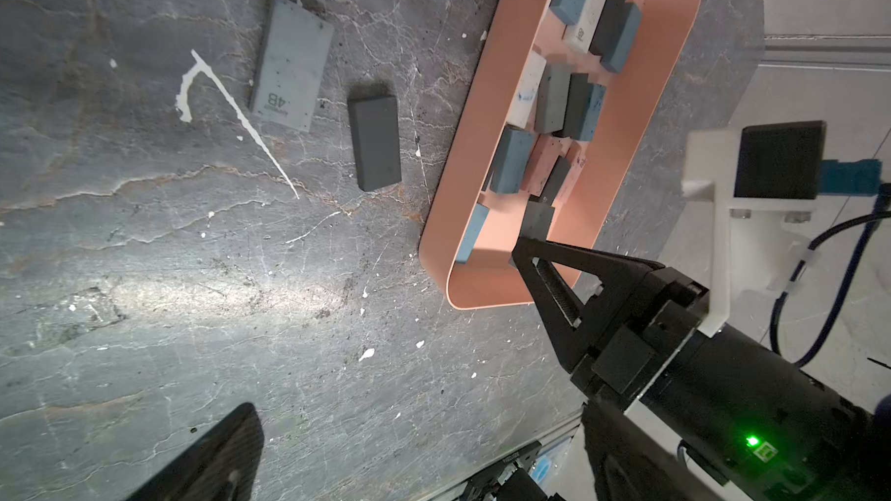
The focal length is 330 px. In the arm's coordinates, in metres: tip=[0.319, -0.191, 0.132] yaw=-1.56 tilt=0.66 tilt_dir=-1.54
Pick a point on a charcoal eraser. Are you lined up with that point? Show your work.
Charcoal eraser: at (374, 142)
Where the gripper would land if it went straight down: (289, 256)
Gap right in the picture ≈ 0.051 m
Gap up in the picture ≈ 0.052 m
Picture right, in the arm's axes = (cos(yaw), sin(yaw)) = (cos(-1.56), sin(-1.56)) = (0.011, -1.000)
Picture up, in the arm's axes = (-sin(yaw), cos(yaw)) = (1.000, 0.011)
Move = gap right × picture right + gap up × picture up = 0.051 × (0.011, -1.000) + 0.052 × (1.000, 0.011) = (0.053, -0.050) m
Goal = tip + move = (0.319, -0.191) + (0.053, -0.050) = (0.372, -0.241) m
Distance to move = √(0.053² + (-0.050)²) = 0.073 m
Lined up (within 0.02 m)? 0.073 ≥ 0.02, so no
